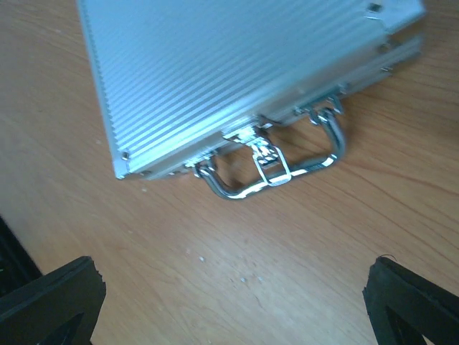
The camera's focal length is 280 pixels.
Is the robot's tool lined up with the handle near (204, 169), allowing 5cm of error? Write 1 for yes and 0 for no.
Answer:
1
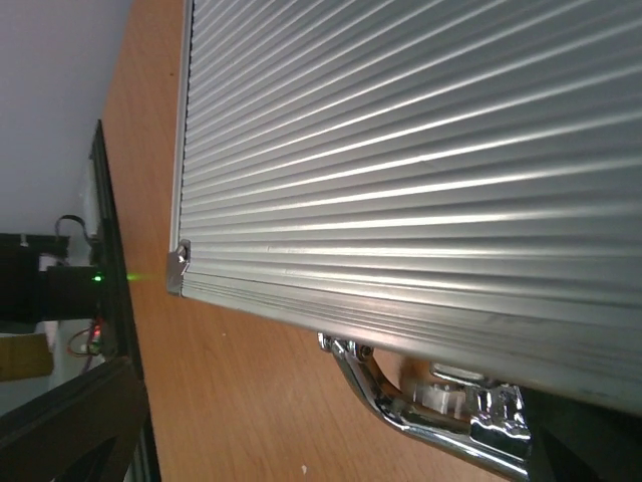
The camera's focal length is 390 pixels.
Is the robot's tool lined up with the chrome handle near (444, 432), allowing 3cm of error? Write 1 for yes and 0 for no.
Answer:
0
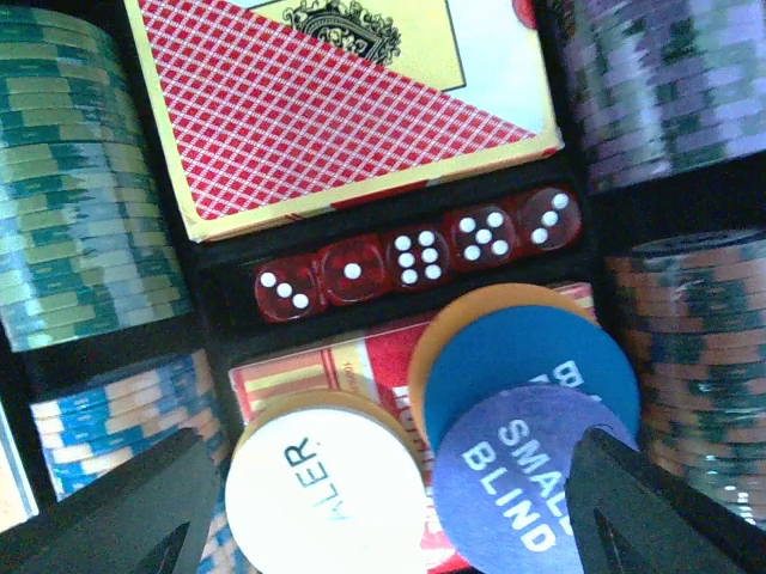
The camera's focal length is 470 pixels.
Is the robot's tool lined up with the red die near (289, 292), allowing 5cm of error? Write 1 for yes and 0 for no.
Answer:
1
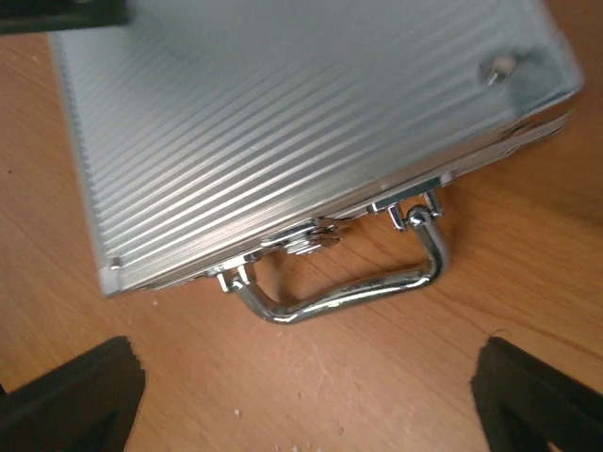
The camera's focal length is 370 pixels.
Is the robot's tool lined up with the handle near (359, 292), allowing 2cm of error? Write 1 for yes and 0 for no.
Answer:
0
